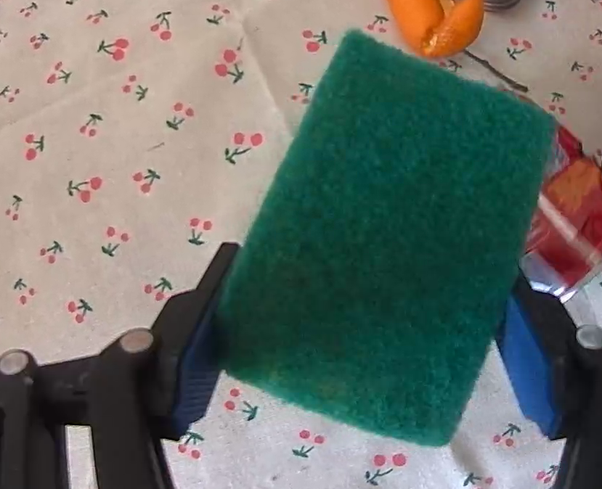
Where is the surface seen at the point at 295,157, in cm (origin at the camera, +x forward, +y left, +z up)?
(9.6, 0.1, 1.9)

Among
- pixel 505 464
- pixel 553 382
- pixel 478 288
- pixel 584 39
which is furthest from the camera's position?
pixel 584 39

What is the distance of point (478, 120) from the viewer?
0.093 m

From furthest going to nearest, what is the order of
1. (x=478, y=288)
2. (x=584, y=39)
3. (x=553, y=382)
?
1. (x=584, y=39)
2. (x=478, y=288)
3. (x=553, y=382)

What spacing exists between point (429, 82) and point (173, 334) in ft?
0.259

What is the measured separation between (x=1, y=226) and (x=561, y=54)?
307 millimetres

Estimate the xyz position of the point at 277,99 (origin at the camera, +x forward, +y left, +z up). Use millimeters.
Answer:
(194, 11, 65)

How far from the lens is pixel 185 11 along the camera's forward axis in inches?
7.99

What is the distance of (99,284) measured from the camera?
0.181 metres

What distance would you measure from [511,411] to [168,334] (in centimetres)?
14.9

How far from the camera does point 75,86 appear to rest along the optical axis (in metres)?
0.198

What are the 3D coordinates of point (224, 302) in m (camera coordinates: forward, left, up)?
(0.096, 0.017, -0.013)

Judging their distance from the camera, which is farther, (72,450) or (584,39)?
(584,39)

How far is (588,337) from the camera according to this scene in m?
0.075

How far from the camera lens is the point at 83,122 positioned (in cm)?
19.4

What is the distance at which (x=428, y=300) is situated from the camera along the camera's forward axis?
0.092 m

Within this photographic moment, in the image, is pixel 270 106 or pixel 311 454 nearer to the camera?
pixel 311 454

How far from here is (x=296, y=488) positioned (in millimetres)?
166

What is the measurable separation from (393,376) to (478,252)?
3.3cm

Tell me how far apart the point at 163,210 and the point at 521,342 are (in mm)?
150

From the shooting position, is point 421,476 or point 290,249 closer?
point 290,249

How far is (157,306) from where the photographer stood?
18.0 centimetres

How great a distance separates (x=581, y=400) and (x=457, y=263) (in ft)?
0.131
